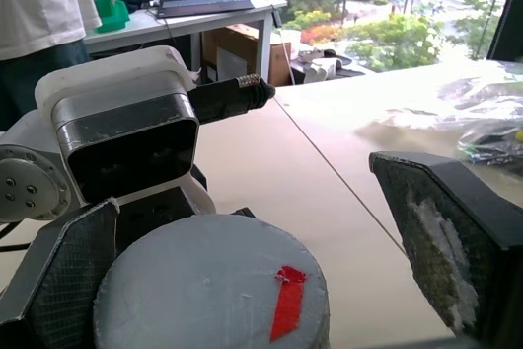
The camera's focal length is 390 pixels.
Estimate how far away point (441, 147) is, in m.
0.456
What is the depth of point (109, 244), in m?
0.095
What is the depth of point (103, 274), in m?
0.088
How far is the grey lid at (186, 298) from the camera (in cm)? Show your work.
Physical size ~ 4.6 cm
Endpoints: (94, 310), (325, 282)
Size in the image = sqrt((325 - 94)**2 + (310 - 282)**2) = 233 px
Distance = focal length * physical size / size in the image = 390 * 4.6 / 233 = 7.7 cm
